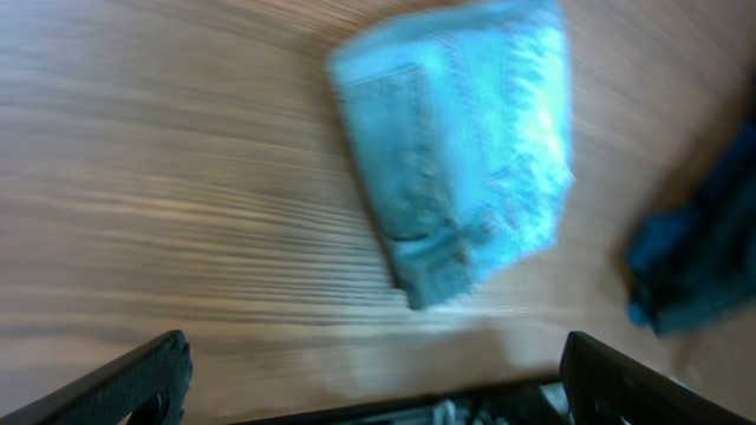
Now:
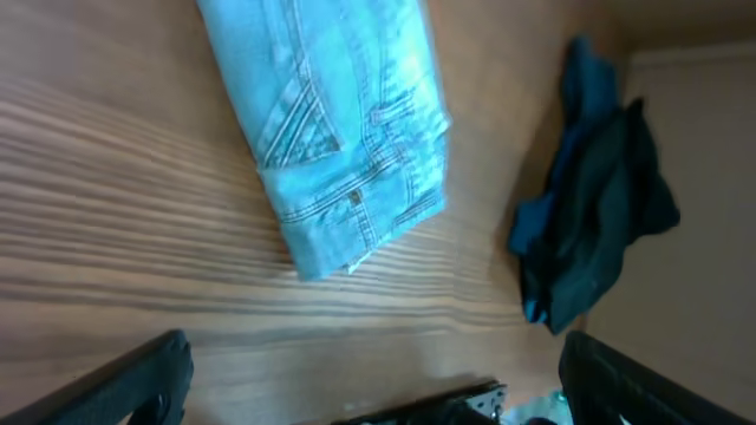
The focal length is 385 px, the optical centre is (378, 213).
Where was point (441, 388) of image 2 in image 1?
[522, 375]
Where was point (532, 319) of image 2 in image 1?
[635, 323]
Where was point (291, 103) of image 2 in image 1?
[412, 193]
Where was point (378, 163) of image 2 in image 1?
[485, 222]
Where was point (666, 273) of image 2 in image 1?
out of view
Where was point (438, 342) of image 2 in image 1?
[527, 341]
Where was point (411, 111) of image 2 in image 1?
[527, 171]
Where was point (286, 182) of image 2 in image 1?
[403, 248]
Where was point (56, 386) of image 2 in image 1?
[247, 365]
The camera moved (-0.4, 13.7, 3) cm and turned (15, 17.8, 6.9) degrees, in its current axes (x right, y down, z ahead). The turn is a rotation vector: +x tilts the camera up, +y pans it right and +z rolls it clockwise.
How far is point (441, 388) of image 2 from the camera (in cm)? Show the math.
Match in image 1: (522, 375)
Lens distortion: small
Without the rotation = (522, 375) rotated by (-15, -17.8, -6.9) degrees = (433, 479)
Shift in y = 479 - 388 = 91 px
Pixels from centre = 479 - 213 = 266 px
Depth = (focal length · move down - pixels from centre · move ahead) / shift = (385 · 13.7 - 266 · 3) / 91 = (5274.5 - 798) / 91 = 4476.5 / 91 = 49.2 cm
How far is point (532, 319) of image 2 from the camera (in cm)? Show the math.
Match in image 1: (635, 323)
Lens distortion: small
Without the rotation = (635, 323) rotated by (-15, -17.8, -6.9) degrees = (519, 392)
Shift in y = 392 - 319 = 73 px
Pixels from centre = 392 - 213 = 179 px
Depth = (focal length · move down - pixels from centre · move ahead) / shift = (385 · 13.7 - 179 · 3) / 73 = (5274.5 - 537) / 73 = 4737.5 / 73 = 64.9 cm
